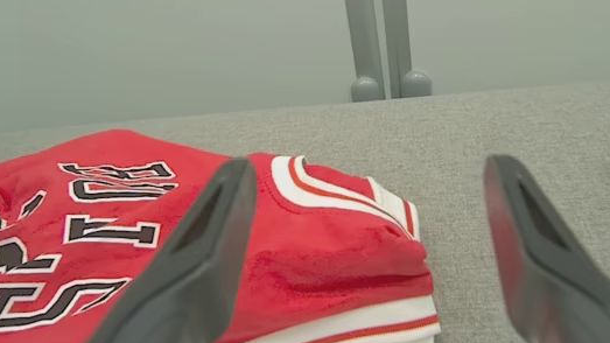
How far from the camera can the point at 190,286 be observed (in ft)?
0.27

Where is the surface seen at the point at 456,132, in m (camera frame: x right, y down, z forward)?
(0.105, -0.027, 0.393)

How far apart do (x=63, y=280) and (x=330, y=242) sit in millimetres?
140

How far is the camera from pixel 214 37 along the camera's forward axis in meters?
0.77

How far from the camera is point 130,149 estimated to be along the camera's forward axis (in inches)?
15.65

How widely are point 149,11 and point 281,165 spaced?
0.51m

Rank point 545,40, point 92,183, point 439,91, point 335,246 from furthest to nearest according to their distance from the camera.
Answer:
point 439,91
point 545,40
point 92,183
point 335,246

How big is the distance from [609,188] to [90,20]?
2.242 feet

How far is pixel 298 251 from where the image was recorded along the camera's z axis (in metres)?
0.24

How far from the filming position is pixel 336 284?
244 millimetres

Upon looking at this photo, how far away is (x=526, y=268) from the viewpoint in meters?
0.09

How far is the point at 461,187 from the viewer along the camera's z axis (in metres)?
0.34

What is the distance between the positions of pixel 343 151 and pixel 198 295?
31.2 centimetres

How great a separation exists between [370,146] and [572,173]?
0.13 meters

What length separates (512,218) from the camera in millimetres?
92

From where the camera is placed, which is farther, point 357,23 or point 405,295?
point 357,23

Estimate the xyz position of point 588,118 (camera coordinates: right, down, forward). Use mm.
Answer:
(195, -36, 383)

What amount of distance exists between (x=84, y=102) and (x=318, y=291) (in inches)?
27.56

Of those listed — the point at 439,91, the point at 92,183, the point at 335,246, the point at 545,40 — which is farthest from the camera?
the point at 439,91

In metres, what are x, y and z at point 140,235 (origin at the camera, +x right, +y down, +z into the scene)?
(-0.083, 0.032, 0.302)

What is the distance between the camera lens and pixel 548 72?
2.375 feet

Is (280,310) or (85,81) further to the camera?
(85,81)

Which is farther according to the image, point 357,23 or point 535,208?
point 357,23
